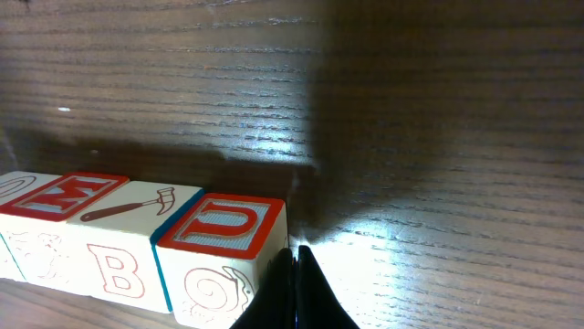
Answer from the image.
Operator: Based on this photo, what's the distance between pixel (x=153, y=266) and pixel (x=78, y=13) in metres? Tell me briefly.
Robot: As the crow flies, pixel (x=153, y=266) to pixel (x=78, y=13) is 0.079 metres.
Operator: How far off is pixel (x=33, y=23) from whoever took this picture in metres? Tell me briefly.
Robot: Relative to the camera, pixel (x=33, y=23) sits at a depth of 0.095 metres.
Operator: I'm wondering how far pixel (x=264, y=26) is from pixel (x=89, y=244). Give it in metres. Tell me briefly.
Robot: The distance separating pixel (x=89, y=244) and pixel (x=264, y=26) is roughly 0.079 metres.
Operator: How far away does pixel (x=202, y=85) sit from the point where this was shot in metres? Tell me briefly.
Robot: In camera coordinates, pixel (x=202, y=85) has a depth of 0.088 metres.
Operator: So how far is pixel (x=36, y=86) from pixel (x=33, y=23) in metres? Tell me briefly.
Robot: From pixel (x=36, y=86) to pixel (x=33, y=23) it is 0.022 metres.
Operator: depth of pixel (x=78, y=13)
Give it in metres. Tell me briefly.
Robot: Relative to the camera, pixel (x=78, y=13) sits at a depth of 0.089 metres.
